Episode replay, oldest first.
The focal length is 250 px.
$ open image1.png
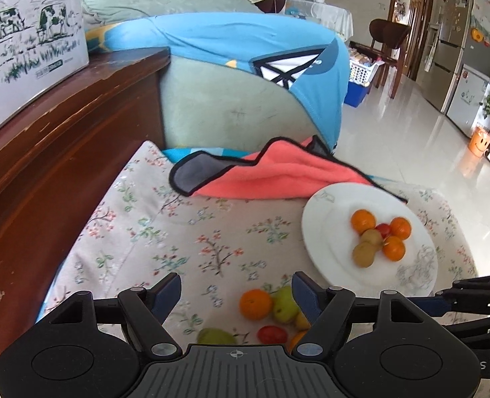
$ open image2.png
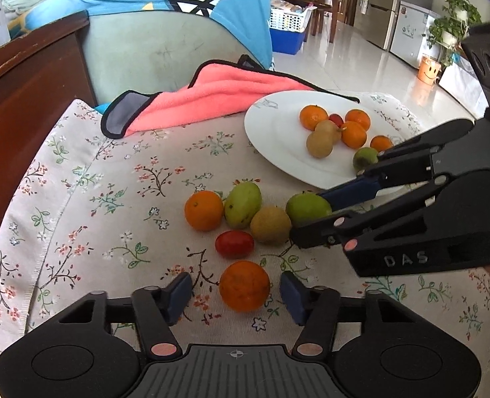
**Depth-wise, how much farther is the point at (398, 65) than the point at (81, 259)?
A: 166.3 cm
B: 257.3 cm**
A

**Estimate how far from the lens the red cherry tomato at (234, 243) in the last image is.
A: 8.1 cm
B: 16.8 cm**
B

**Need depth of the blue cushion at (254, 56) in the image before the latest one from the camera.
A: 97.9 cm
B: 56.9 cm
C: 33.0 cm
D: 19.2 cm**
C

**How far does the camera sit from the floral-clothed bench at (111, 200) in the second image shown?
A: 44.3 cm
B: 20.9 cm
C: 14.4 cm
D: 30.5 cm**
B

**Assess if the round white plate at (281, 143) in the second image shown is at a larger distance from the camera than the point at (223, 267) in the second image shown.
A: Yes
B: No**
A

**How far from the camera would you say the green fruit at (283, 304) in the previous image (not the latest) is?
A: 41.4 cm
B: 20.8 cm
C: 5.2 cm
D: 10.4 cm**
B

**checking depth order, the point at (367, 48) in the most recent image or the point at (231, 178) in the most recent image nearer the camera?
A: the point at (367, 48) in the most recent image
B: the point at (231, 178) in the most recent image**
B

